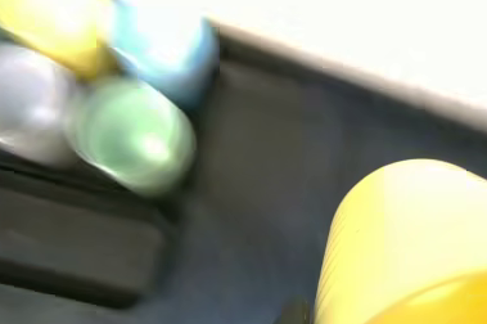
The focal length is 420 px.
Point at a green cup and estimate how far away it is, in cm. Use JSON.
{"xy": [131, 138], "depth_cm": 32.4}
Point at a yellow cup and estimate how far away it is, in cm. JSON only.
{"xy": [43, 1], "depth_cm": 33.4}
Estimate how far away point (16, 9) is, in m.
0.33
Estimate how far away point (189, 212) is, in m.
0.40
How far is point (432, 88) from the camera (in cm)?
41.6
